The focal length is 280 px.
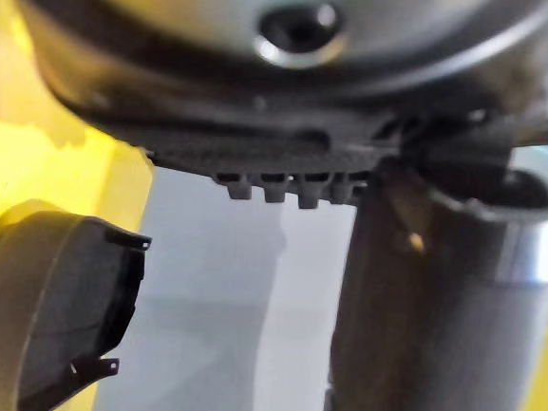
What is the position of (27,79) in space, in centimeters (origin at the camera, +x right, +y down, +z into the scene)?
(-16.2, -8.2, 20.5)

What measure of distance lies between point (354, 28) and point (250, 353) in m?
0.64

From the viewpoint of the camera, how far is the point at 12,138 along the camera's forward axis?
19.9cm

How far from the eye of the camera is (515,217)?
0.04 m

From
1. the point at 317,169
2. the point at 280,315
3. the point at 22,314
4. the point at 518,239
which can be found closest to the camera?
the point at 518,239

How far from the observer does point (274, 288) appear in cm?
62.6

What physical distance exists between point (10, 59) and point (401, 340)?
0.25m

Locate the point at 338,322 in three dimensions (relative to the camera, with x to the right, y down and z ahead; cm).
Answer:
(1.6, 2.9, 6.8)

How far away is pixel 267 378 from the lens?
579mm

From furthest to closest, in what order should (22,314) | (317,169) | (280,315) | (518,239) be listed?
(280,315), (22,314), (317,169), (518,239)

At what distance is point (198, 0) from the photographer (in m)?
0.04

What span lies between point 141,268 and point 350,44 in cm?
43.6

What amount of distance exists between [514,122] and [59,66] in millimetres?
76

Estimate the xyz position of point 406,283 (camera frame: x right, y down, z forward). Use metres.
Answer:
(0.023, 0.014, 0.047)

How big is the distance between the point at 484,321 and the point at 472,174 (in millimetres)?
25

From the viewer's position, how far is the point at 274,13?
0.139 ft

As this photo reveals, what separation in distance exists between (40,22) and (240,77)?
29mm

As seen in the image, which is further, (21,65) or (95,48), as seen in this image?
(21,65)

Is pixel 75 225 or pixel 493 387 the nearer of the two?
pixel 493 387

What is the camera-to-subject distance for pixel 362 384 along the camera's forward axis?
0.06 m

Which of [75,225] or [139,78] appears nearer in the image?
[139,78]

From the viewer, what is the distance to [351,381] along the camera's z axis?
0.06 meters

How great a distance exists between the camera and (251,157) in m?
0.07
